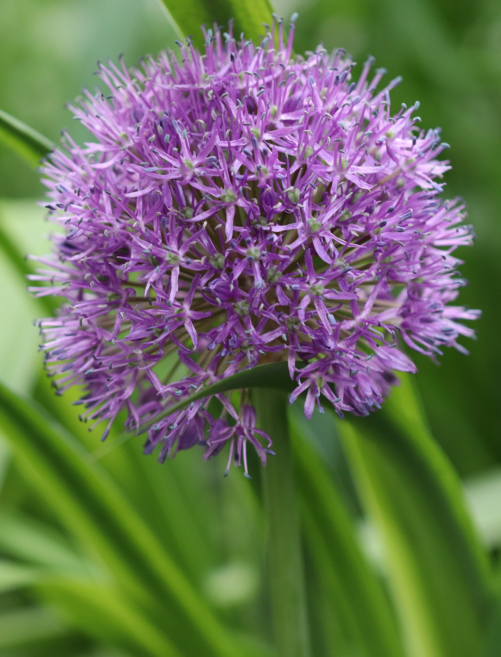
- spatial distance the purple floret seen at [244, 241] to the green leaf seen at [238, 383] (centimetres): 3.5
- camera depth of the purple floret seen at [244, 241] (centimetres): 21.1
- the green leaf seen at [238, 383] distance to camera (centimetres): 19.6
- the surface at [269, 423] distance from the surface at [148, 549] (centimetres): 8.7
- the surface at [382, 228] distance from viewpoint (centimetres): 21.4
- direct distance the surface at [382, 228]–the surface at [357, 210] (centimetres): 0.7
